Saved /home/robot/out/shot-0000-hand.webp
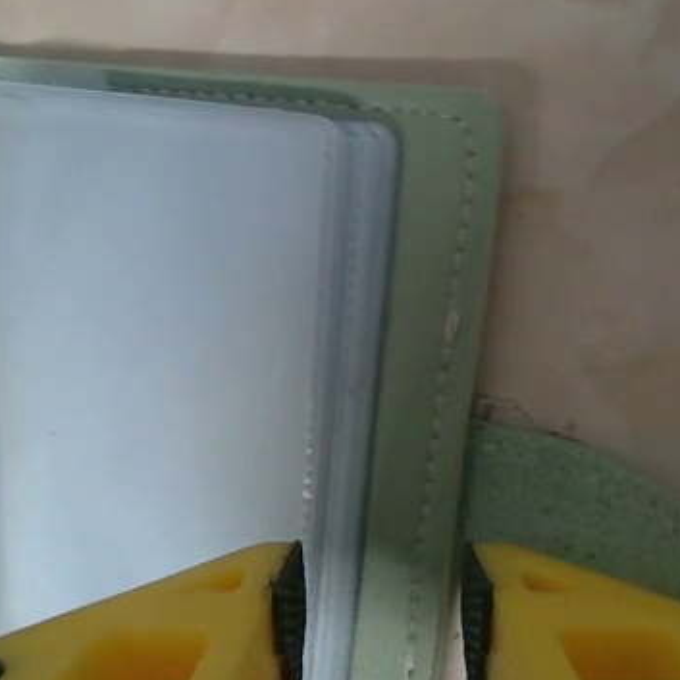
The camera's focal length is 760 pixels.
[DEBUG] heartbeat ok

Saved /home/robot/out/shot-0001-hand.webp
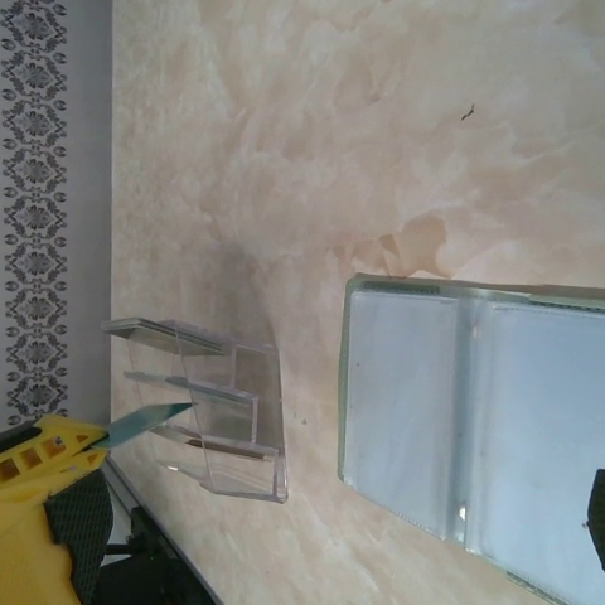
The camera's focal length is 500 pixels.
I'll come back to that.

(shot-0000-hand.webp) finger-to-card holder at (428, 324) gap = 32 millimeters.
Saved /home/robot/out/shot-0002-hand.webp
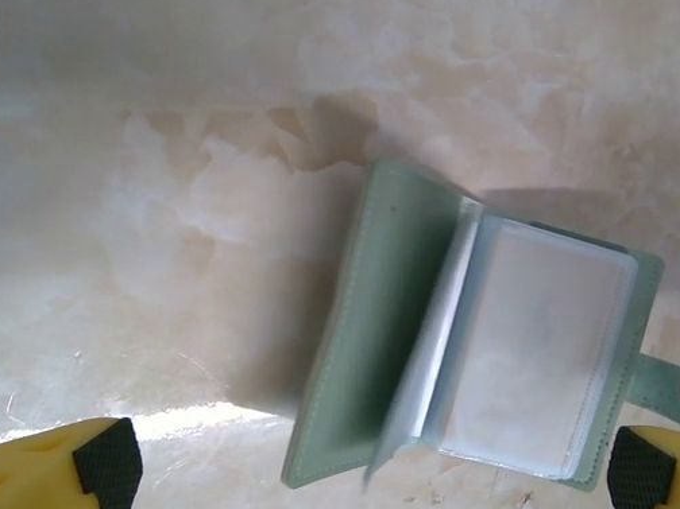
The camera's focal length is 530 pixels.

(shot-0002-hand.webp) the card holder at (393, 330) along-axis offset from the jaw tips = 90 millimeters.
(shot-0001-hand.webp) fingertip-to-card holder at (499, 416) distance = 101 millimeters.
